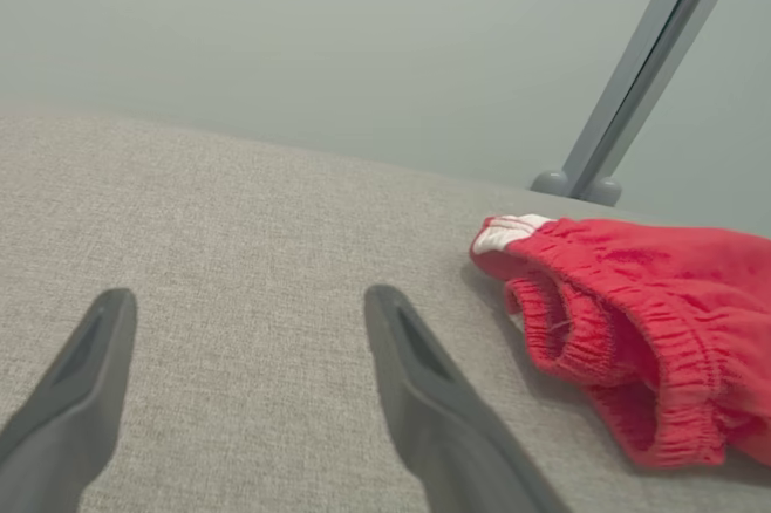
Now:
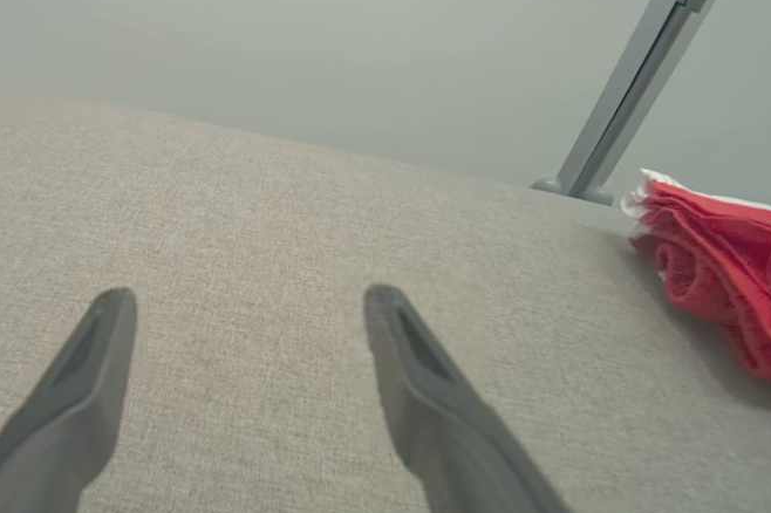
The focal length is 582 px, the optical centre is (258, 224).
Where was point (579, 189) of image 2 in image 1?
[585, 182]
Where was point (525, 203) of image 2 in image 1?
[525, 206]
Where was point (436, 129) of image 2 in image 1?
[434, 121]
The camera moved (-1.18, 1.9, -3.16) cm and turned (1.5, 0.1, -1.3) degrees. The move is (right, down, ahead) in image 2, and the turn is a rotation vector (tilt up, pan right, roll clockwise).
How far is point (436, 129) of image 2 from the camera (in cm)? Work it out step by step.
In image 1: (434, 121)
Lens distortion: small
Without the rotation = (434, 121) rotated by (-1.5, -0.1, 1.3) degrees = (434, 141)
Shift in y = 141 − 129 = 12 px
Pixels from centre = 141 − 224 = -83 px
Depth = (focal length × move down − pixels from centre × move ahead) ÷ shift = (582 × 1.9 − (-83) × (-3.16)) ÷ 12 = (1105.8 − 262.28) ÷ 12 = 843.52 ÷ 12 = 70.3 cm
